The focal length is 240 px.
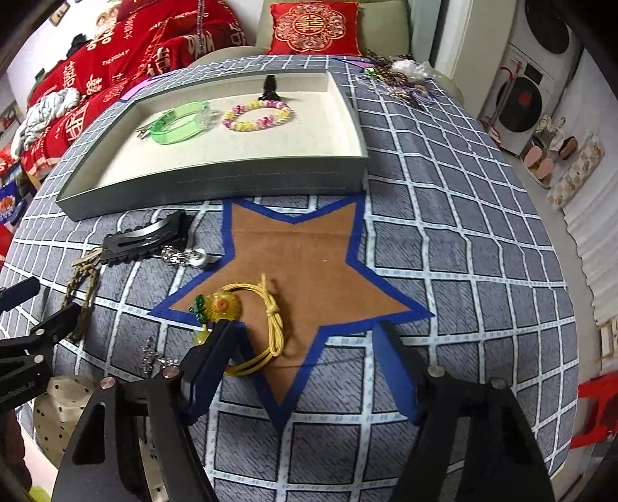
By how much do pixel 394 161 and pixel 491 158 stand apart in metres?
0.175

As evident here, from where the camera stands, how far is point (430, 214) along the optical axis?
16.2 centimetres

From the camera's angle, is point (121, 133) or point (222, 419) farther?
point (121, 133)

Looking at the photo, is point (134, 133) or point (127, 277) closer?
point (127, 277)

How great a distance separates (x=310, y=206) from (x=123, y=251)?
0.143 meters

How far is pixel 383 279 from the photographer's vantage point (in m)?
0.137

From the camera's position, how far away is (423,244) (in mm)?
148

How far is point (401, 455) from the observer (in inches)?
3.48

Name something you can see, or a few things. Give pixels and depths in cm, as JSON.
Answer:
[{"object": "white bead", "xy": [202, 258], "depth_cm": 13.2}, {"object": "flower", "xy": [223, 305], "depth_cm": 12.5}]

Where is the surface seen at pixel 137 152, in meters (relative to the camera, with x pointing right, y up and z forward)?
(-0.188, 0.126, 0.199)

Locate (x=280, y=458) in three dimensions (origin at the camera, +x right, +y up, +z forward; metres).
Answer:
(-0.011, -0.098, 0.090)

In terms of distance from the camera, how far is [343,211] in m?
0.159

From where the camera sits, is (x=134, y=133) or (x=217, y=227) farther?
(x=134, y=133)

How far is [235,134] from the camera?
202 mm

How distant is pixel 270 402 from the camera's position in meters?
0.105

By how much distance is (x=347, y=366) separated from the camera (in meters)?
0.114

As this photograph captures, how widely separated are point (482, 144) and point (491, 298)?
0.819 feet

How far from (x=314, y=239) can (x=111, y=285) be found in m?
0.151
